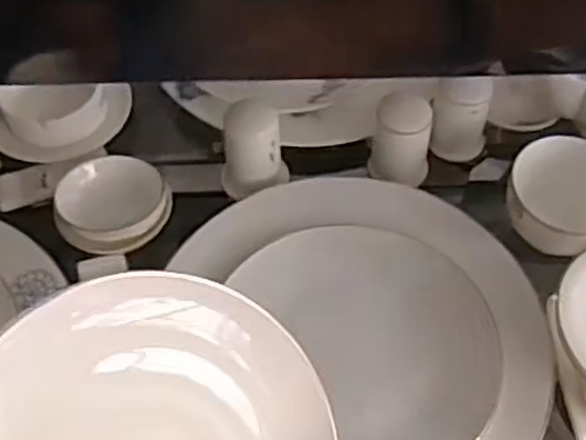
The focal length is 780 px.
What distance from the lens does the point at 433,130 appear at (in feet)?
1.96

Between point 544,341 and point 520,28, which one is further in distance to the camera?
point 520,28

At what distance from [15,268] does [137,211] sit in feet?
0.29

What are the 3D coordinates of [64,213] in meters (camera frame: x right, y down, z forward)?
(-0.157, -0.004, 0.559)

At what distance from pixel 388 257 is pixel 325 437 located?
167 mm

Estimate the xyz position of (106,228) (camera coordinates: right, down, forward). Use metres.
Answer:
(-0.129, 0.006, 0.562)

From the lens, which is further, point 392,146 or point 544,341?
point 392,146

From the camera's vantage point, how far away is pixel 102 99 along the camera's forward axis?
0.63 m

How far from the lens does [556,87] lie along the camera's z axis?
0.58 metres

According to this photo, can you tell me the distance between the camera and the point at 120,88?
0.64m

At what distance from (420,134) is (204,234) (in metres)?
0.17

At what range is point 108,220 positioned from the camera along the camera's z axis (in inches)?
22.18

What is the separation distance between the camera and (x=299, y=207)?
565 millimetres

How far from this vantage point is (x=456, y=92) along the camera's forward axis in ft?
1.89

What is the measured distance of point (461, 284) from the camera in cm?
50.4

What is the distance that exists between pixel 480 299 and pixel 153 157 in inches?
11.62

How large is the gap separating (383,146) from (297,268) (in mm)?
132

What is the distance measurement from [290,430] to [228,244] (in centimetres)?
19.9

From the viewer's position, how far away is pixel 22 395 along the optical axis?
0.31m

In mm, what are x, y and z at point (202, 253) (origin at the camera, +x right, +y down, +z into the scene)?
(-61, 23, 542)
